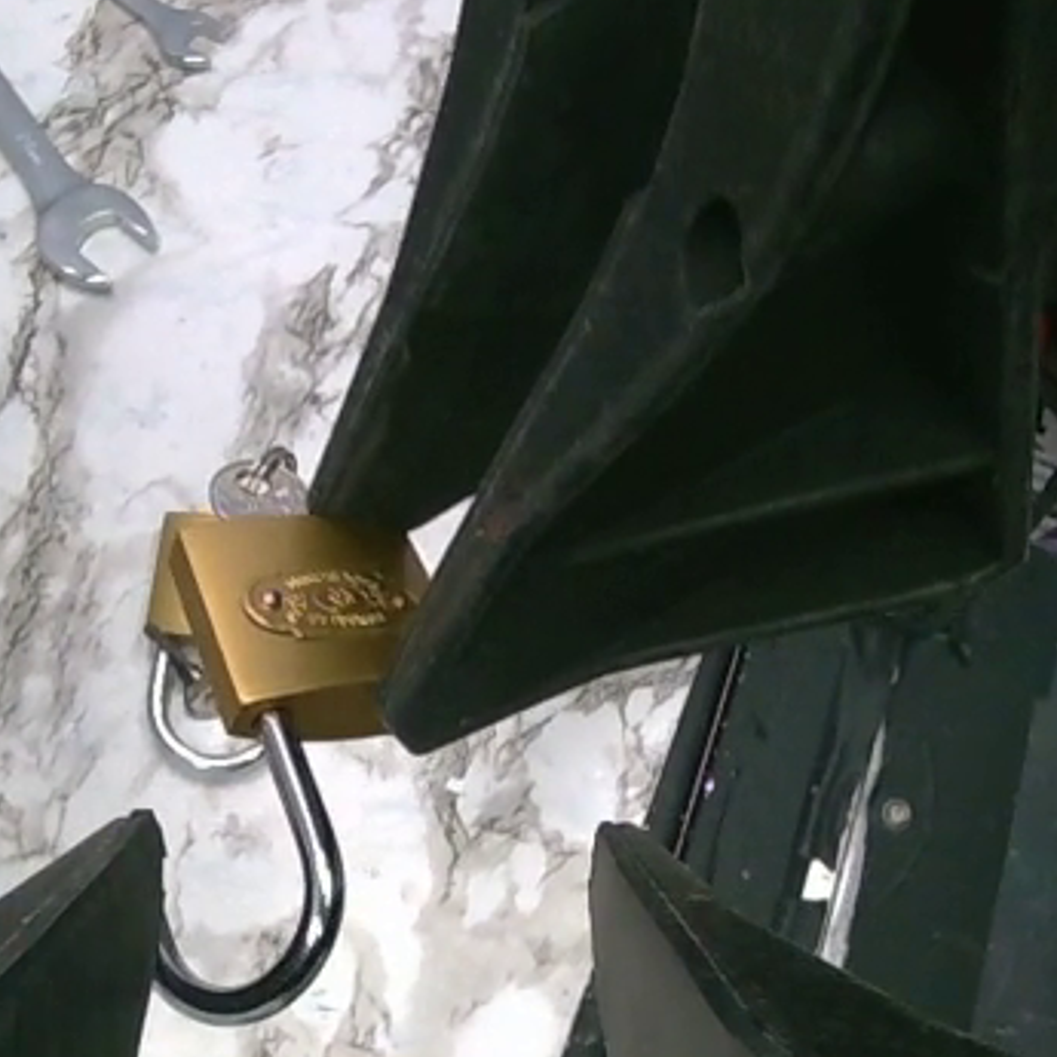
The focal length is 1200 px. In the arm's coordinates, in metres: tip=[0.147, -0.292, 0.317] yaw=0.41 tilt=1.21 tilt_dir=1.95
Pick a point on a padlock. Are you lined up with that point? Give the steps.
Padlock: pixel (301, 608)
Spot straight below the gripper: (343, 1022)
Error right in the picture ≈ -0.010 m
Error up in the picture ≈ 0.033 m
Picture right, in the arm's axes = (cos(yaw), sin(yaw)) = (cos(0.41), sin(0.41)) = (0.917, 0.399)
Picture up, in the arm's axes = (-sin(yaw), cos(yaw)) = (-0.399, 0.917)
Move = error right · picture right + error up · picture up = -0.010 · (0.917, 0.399) + 0.033 · (-0.399, 0.917) = (-0.022, 0.026) m
Target = tip + move = (0.147, -0.292) + (-0.022, 0.026) = (0.125, -0.266) m
Length of the move = √((-0.022)² + 0.026²) = 0.034 m
Lined up (within 0.02 m)? 0.034 ≥ 0.02, so no
